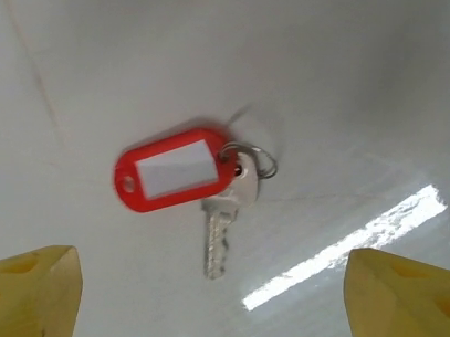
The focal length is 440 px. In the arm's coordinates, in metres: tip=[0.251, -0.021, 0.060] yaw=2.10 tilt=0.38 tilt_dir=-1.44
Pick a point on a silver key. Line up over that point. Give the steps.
Silver key: pixel (220, 207)
Going straight down, the gripper lands at: (264, 174)
Offset right in the picture ≈ -0.014 m
Offset up in the picture ≈ -0.015 m
Picture right, in the arm's axes = (cos(yaw), sin(yaw)) = (cos(2.10), sin(2.10)) = (-0.505, 0.863)
Picture up, in the arm's axes = (-sin(yaw), cos(yaw)) = (-0.863, -0.505)
Move = offset right · picture right + offset up · picture up = -0.014 · (-0.505, 0.863) + (-0.015) · (-0.863, -0.505) = (0.020, -0.005) m
Goal = tip + move = (0.251, -0.021) + (0.020, -0.005) = (0.271, -0.026) m
Distance to move = √(0.020² + (-0.005)²) = 0.021 m
Lined up before the move (within 0.02 m)? 0.021 ≥ 0.02, so no
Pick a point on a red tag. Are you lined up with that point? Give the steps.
Red tag: pixel (178, 168)
Going straight down, the gripper lands at: (264, 174)
Offset right in the picture ≈ -0.029 m
Offset up in the picture ≈ -0.003 m
Picture right, in the arm's axes = (cos(yaw), sin(yaw)) = (cos(2.10), sin(2.10)) = (-0.505, 0.863)
Picture up, in the arm's axes = (-sin(yaw), cos(yaw)) = (-0.863, -0.505)
Move = offset right · picture right + offset up · picture up = -0.029 · (-0.505, 0.863) + (-0.003) · (-0.863, -0.505) = (0.017, -0.024) m
Goal = tip + move = (0.251, -0.021) + (0.017, -0.024) = (0.268, -0.045) m
Distance to move = √(0.017² + (-0.024)²) = 0.029 m
Lined up (within 0.02 m)? 0.029 ≥ 0.02, so no
